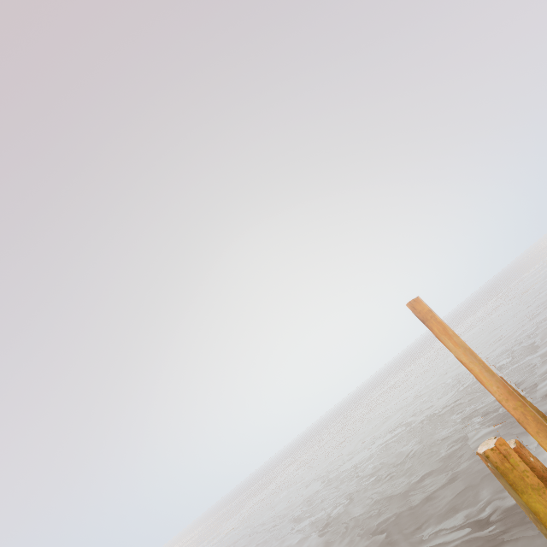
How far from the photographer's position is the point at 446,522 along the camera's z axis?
33.7ft

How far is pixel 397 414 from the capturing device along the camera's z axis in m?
34.6

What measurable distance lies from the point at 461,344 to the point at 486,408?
54.6 feet

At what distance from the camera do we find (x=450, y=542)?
9.26 m

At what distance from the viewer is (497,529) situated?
27.4 feet

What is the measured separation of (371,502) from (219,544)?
47025mm

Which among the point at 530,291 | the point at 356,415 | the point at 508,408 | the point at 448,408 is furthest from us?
the point at 356,415

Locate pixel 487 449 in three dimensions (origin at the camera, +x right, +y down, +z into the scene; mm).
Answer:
(3290, 2712, 4203)

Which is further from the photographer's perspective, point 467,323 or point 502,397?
point 467,323

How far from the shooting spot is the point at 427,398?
30.6 meters

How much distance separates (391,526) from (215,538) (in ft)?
211

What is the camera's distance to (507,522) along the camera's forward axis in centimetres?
832

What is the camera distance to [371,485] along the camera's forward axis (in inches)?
760

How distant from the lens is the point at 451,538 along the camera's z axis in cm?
940

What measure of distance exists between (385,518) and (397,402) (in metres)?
34.4

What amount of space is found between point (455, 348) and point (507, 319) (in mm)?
44862

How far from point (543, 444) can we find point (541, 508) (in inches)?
38.8

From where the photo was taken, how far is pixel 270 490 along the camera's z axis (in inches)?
2512

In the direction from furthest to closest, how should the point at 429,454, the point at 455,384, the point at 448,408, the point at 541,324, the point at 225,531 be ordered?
the point at 225,531
the point at 455,384
the point at 541,324
the point at 448,408
the point at 429,454

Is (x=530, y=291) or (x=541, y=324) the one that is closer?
(x=541, y=324)

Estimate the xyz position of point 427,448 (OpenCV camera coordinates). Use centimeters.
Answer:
(1013, 1147, 1795)

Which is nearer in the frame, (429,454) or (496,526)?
(496,526)

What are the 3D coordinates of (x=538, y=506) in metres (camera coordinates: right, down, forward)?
(3.71, 3.26, 3.83)
